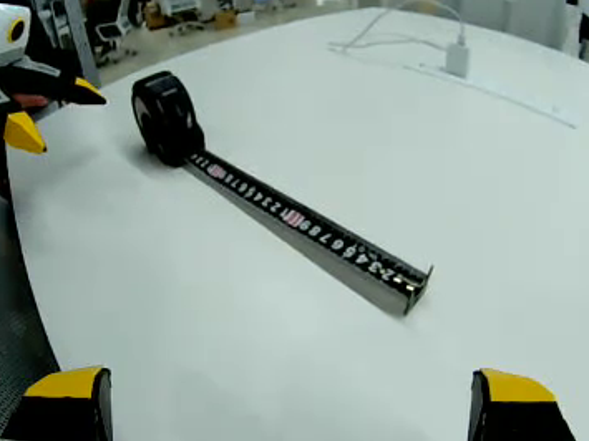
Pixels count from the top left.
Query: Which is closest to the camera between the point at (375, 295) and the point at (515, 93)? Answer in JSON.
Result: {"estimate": "point at (375, 295)"}
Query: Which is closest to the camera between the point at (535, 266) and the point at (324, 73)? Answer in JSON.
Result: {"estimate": "point at (535, 266)"}
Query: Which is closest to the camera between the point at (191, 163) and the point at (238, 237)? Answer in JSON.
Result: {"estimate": "point at (238, 237)"}
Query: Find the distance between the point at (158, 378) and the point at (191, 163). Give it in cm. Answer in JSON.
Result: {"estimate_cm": 20.4}
